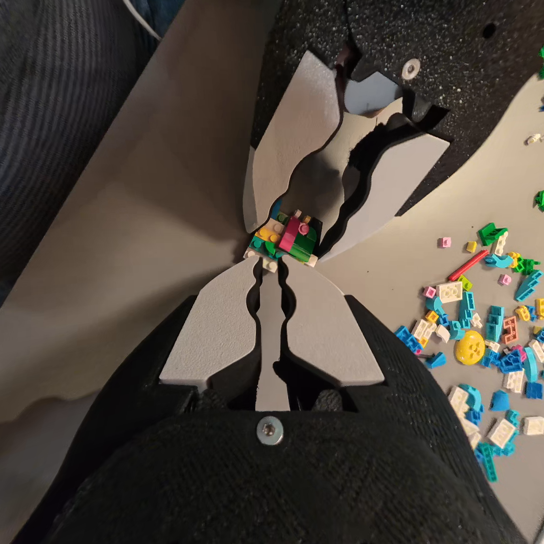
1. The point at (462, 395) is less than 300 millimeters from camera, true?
yes
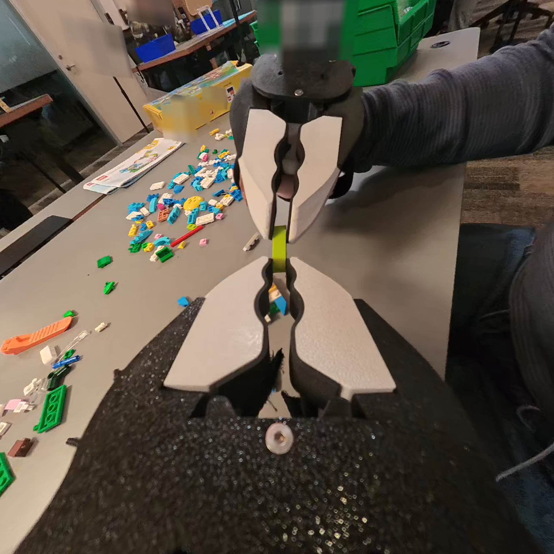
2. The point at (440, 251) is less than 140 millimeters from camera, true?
no
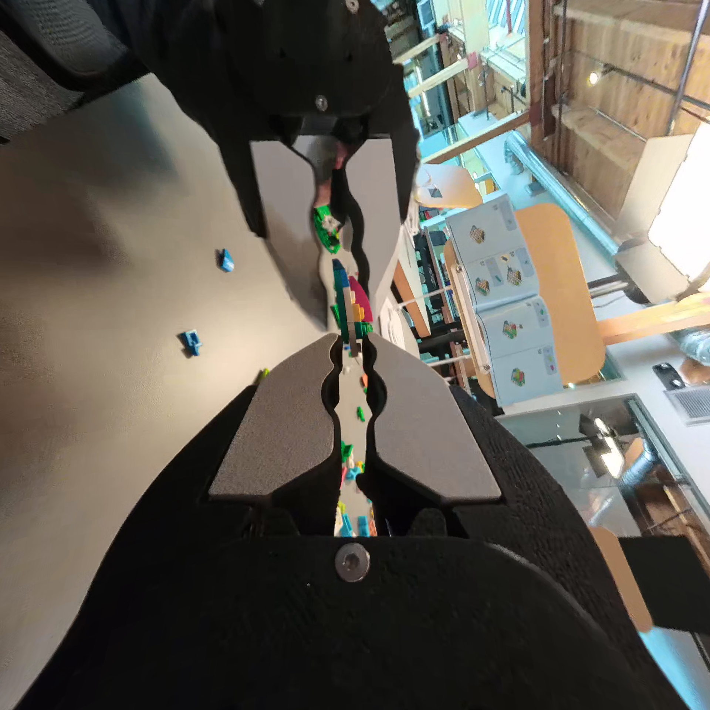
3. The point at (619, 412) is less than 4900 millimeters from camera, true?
yes
